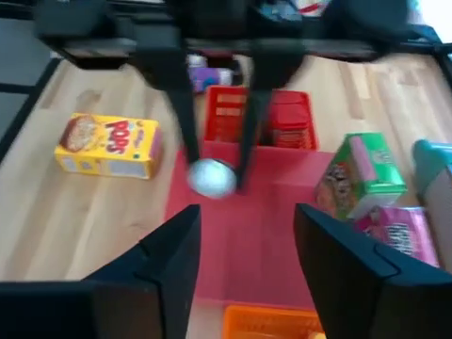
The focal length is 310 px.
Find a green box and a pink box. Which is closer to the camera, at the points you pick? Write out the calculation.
Green box: at (362, 185), depth ~ 29.9 cm
Pink box: at (393, 224), depth ~ 26.3 cm
Depths: 26.3 < 29.9
Closer: pink box
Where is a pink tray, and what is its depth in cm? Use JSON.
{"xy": [250, 272], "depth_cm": 35.8}
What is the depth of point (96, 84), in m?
0.524
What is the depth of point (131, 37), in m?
0.159
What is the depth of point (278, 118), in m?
0.385
